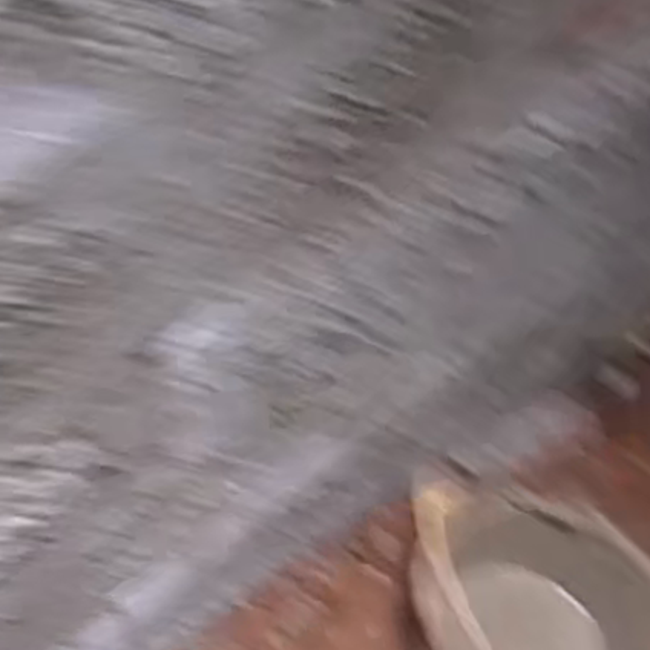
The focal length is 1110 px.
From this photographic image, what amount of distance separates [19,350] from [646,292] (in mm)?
1154

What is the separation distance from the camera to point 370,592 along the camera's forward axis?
1324mm

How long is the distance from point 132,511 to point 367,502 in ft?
1.911

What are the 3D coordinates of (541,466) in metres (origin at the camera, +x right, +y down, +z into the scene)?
(0.279, 0.184, 1.445)

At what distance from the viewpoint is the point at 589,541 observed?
1236 millimetres

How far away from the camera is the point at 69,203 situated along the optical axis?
18.32 inches

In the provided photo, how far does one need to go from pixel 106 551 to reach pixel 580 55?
0.486 m

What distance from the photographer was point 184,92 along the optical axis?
0.466 metres

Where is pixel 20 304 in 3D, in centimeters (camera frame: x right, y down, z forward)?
(-13.6, -0.9, 49.4)

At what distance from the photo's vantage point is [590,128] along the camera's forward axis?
2.705 ft

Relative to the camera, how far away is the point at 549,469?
144.6 cm

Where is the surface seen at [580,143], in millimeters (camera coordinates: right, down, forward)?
(183, -129, 833)

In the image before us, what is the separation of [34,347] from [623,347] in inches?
45.26

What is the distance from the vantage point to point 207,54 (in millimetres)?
457

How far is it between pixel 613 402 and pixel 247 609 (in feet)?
1.932

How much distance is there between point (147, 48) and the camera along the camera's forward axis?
1.410ft

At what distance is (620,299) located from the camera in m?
1.532
